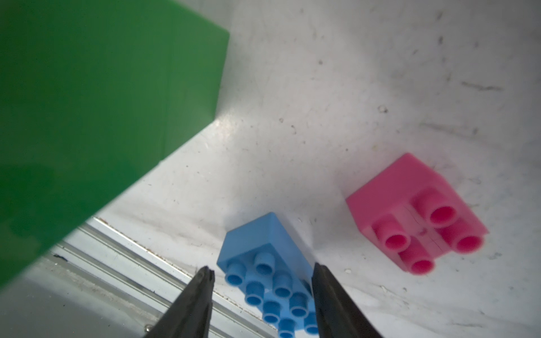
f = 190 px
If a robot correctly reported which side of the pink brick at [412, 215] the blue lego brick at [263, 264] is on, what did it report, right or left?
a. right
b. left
b
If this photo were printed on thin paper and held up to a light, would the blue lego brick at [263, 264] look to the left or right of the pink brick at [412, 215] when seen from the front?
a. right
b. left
b
